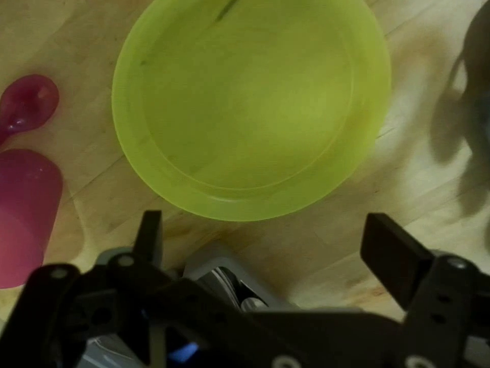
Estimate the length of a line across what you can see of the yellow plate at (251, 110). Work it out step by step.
True span ~ 18.4 cm
Opposite edges: (112, 110), (387, 110)
Span in pixels = 387 - 112 = 275 px
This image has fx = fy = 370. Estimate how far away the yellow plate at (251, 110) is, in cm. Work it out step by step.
Depth = focal length * true span / span in pixels = 370 * 18.4 / 275 = 24.8 cm
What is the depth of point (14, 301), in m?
0.391
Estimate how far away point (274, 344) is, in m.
0.074
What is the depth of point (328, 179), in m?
0.284
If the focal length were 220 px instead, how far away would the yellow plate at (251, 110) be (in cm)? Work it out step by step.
Depth = focal length * true span / span in pixels = 220 * 18.4 / 275 = 14.7 cm
